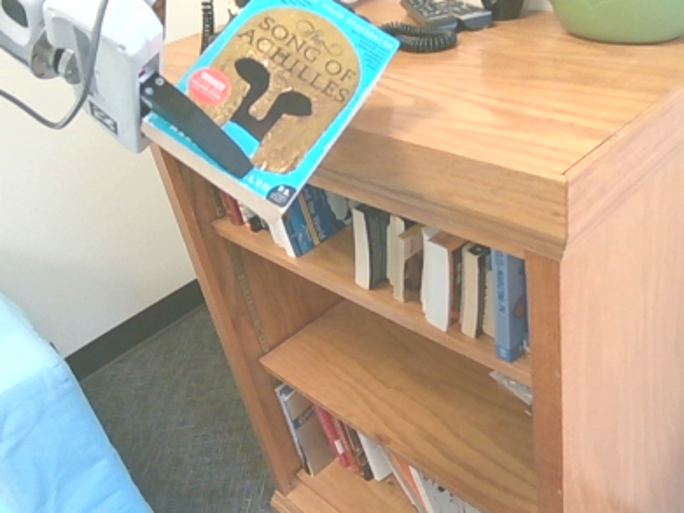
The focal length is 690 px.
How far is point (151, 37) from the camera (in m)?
0.495
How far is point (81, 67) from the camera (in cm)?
56.2
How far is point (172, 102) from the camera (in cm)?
54.5
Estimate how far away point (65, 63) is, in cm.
54.5
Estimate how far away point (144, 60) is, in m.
0.533
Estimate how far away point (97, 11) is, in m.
0.469
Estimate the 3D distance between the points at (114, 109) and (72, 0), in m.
0.131
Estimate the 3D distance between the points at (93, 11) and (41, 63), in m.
0.115
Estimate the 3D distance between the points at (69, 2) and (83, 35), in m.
0.042
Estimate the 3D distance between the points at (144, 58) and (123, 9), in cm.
6.0
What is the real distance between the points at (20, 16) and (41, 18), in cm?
1.8
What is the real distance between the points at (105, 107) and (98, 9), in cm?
14.3
